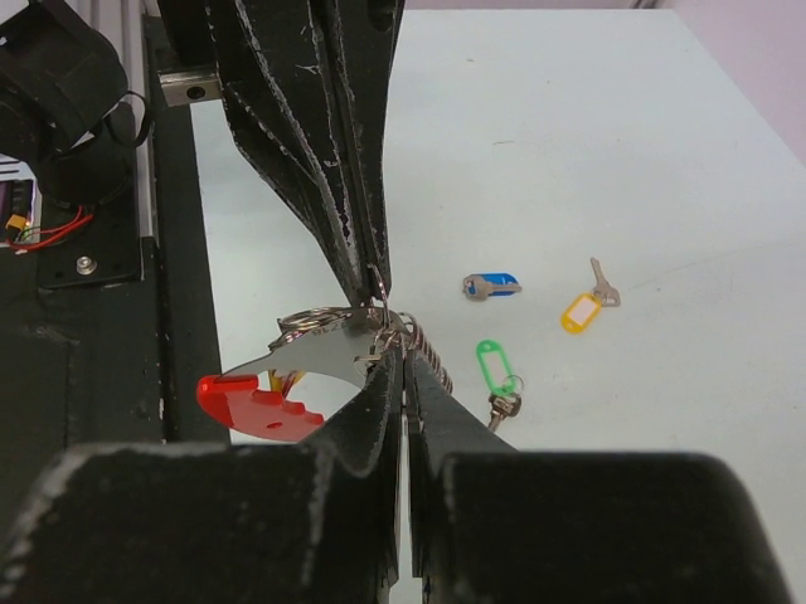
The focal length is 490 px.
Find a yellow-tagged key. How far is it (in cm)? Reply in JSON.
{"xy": [586, 307], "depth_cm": 44.1}
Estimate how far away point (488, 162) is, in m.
0.513
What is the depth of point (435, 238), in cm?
45.5
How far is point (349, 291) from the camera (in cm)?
15.7
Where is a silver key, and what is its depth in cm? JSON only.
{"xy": [476, 288], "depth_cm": 43.0}
